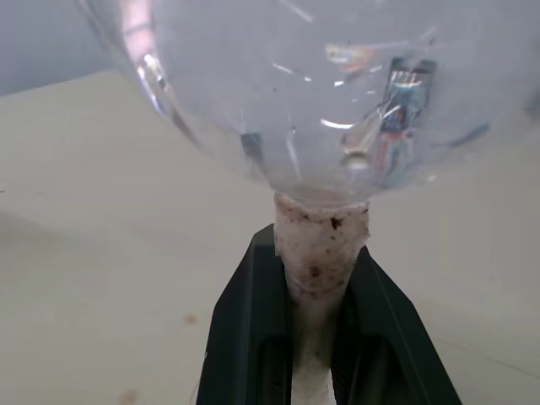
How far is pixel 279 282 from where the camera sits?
0.218ft

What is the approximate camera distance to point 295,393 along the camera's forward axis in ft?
0.23

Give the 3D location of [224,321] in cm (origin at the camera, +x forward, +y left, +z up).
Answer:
(6.1, 0.8, -2.2)

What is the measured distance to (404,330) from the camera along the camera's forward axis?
6.0 centimetres

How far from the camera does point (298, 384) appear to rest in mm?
71

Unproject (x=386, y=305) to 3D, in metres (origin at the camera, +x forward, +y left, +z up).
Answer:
(0.064, -0.023, -0.020)

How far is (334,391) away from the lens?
72 millimetres

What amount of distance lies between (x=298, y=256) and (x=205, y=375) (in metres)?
0.03

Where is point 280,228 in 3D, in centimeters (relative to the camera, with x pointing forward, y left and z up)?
(6.5, -0.3, -0.5)

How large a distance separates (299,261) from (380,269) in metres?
0.02

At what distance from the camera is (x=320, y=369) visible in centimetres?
7.1

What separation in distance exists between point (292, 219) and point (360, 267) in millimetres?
23

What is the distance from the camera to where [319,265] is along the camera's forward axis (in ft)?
0.20

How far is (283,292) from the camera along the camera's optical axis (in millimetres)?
64

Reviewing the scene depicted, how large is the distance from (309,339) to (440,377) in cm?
2.4

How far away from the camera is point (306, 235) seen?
0.06 m
